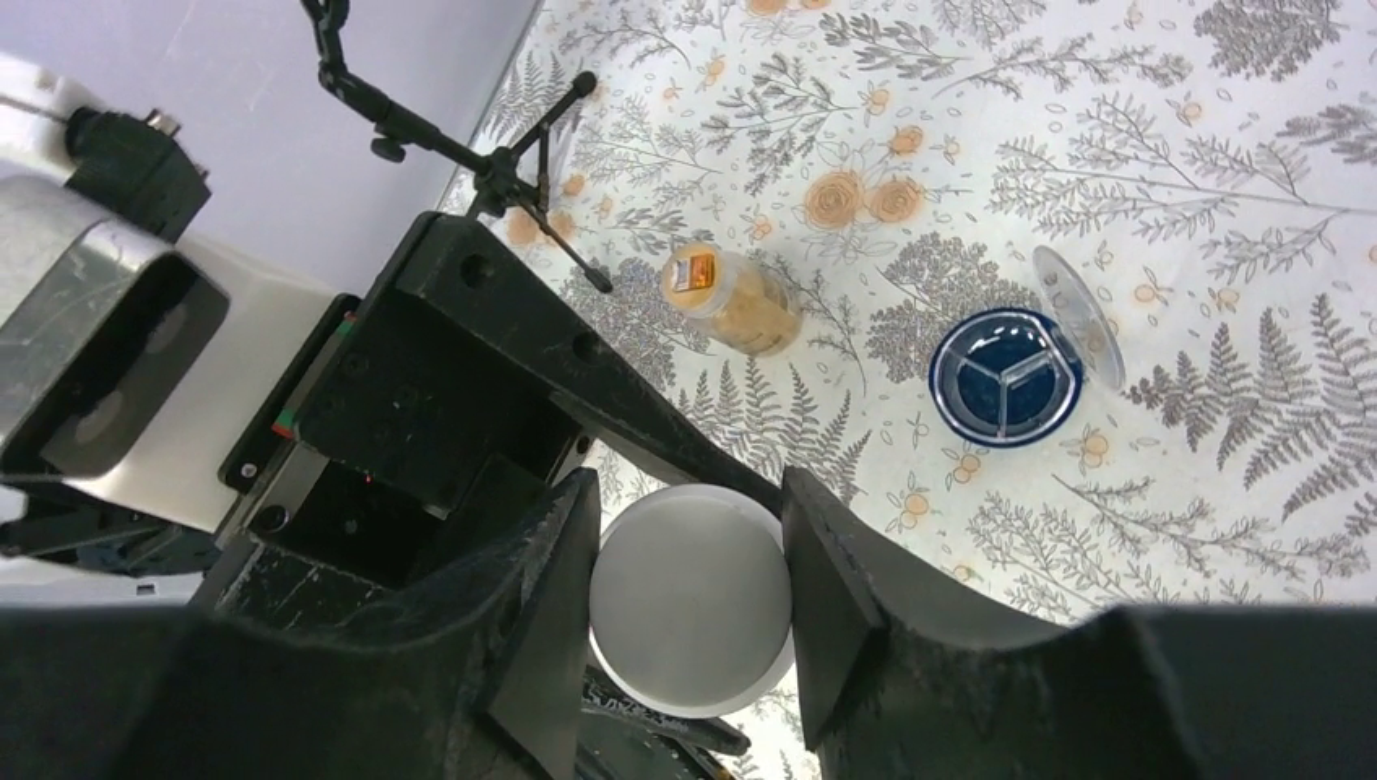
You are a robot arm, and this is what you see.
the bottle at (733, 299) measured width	4.9 cm
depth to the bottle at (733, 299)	38.5 cm
